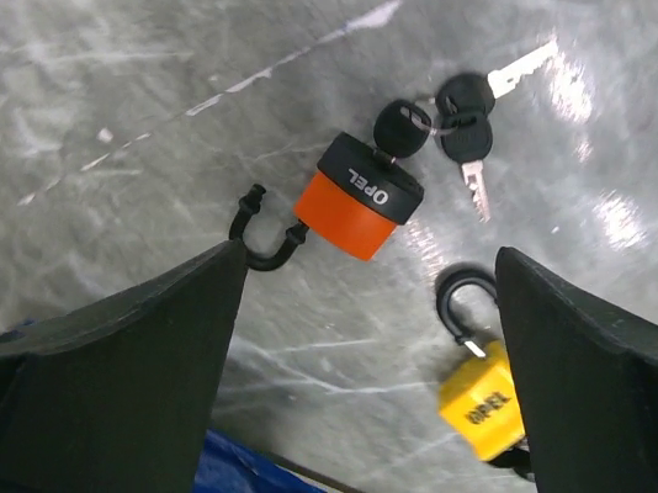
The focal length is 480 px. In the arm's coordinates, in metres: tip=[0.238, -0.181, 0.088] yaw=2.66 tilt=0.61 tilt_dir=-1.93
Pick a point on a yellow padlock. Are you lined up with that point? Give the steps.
Yellow padlock: pixel (484, 407)
Going straight down, the gripper lands at: (388, 206)
Offset right in the image ≈ 0.047 m
Offset up in the image ≈ -0.096 m
Image right, in the arm's axes = (cos(yaw), sin(yaw)) = (cos(2.66), sin(2.66)) = (-0.886, 0.463)
Image up, in the arm's axes = (-sin(yaw), cos(yaw)) = (-0.463, -0.886)
Move = offset right * image right + offset up * image up = 0.047 * (-0.886, 0.463) + (-0.096) * (-0.463, -0.886) = (0.003, 0.107) m
Target = tip + move = (0.238, -0.181) + (0.003, 0.107) = (0.241, -0.074) m
Length of the move = sqrt(0.003^2 + 0.107^2) = 0.107 m
Lined up (within 0.02 m)? 0.107 >= 0.02, so no
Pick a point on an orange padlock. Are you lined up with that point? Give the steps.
Orange padlock: pixel (359, 203)
Going straight down, the gripper lands at: (388, 206)
Offset right in the image ≈ -0.013 m
Offset up in the image ≈ 0.000 m
Image right, in the arm's axes = (cos(yaw), sin(yaw)) = (cos(2.66), sin(2.66)) = (-0.886, 0.463)
Image up, in the arm's axes = (-sin(yaw), cos(yaw)) = (-0.463, -0.886)
Move = offset right * image right + offset up * image up = -0.013 * (-0.886, 0.463) + 0.000 * (-0.463, -0.886) = (0.012, -0.006) m
Target = tip + move = (0.238, -0.181) + (0.012, -0.006) = (0.250, -0.187) m
Length of the move = sqrt(0.012^2 + (-0.006)^2) = 0.013 m
Lined up (within 0.02 m)? 0.013 < 0.02, so yes
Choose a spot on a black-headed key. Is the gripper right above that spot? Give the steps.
Black-headed key: pixel (402, 130)
Going straight down, the gripper lands at: (388, 206)
Offset right in the image ≈ 0.005 m
Offset up in the image ≈ 0.031 m
Image right, in the arm's axes = (cos(yaw), sin(yaw)) = (cos(2.66), sin(2.66)) = (-0.886, 0.463)
Image up, in the arm's axes = (-sin(yaw), cos(yaw)) = (-0.463, -0.886)
Move = offset right * image right + offset up * image up = 0.005 * (-0.886, 0.463) + 0.031 * (-0.463, -0.886) = (-0.019, -0.025) m
Target = tip + move = (0.238, -0.181) + (-0.019, -0.025) = (0.219, -0.206) m
Length of the move = sqrt((-0.019)^2 + (-0.025)^2) = 0.031 m
Lined up (within 0.02 m)? 0.031 >= 0.02, so no
